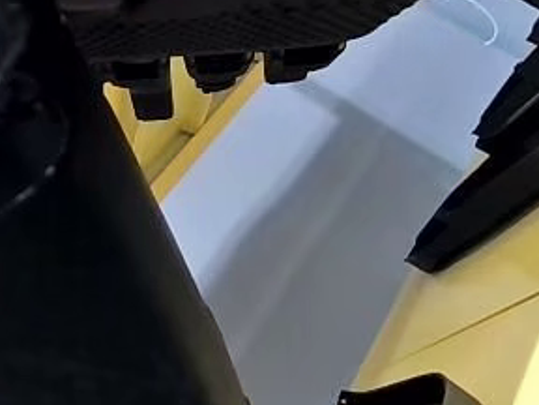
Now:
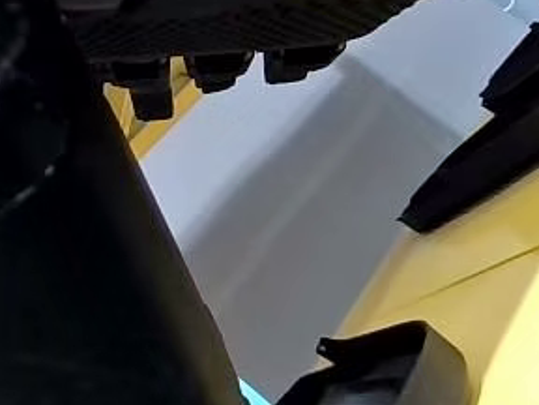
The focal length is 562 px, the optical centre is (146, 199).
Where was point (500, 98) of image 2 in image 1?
[492, 139]
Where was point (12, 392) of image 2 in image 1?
on the gripper
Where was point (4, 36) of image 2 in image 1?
on the gripper
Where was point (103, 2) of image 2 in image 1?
on the gripper
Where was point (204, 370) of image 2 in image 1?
on the gripper
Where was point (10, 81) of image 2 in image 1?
on the gripper
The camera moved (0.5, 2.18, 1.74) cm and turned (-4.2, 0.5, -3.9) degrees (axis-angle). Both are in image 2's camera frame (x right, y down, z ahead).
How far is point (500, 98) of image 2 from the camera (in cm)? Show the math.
Match in image 1: (492, 139)
Lens distortion: small
Corrected for the turn = (492, 139) rotated by (4.2, -0.5, 3.9) degrees = (493, 121)
Shift in y = 121 - 98 = 23 px
Pixels from centre = 121 - 199 = -78 px
Depth = (focal length * move down - pixels from centre * move ahead) / shift = (562 * 2.18 - (-78) * 1.74) / 23 = (1225.16 - (-135.72)) / 23 = 1360.88 / 23 = 59.2 cm
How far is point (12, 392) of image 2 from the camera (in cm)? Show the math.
Match in image 1: it moves with the camera, so can't triangulate
Estimated depth ~ 6.0 cm
